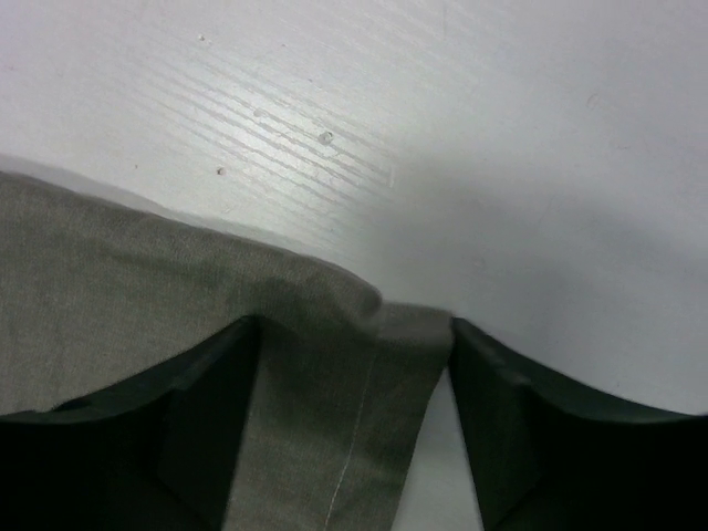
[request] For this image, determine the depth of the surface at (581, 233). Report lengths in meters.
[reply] about 0.144 meters
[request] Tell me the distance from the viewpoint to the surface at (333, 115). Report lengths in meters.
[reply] about 0.144 meters
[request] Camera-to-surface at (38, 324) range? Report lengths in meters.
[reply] about 0.159 meters
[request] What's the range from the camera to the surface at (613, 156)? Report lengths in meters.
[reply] about 0.140 meters
